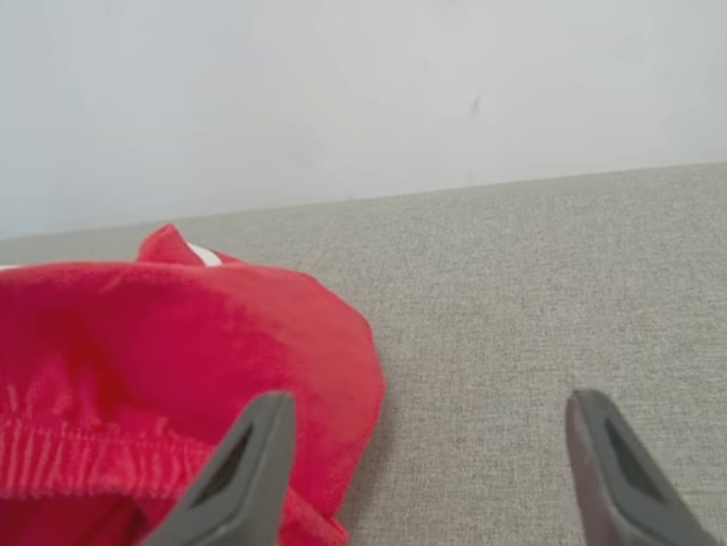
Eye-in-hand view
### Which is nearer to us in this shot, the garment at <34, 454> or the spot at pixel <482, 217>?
I'd say the garment at <34, 454>.

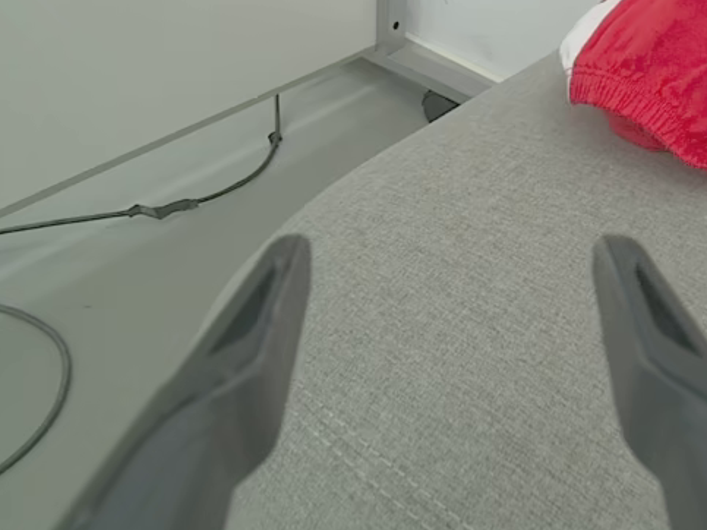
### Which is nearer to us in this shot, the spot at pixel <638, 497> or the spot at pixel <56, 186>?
I'd say the spot at pixel <638, 497>.

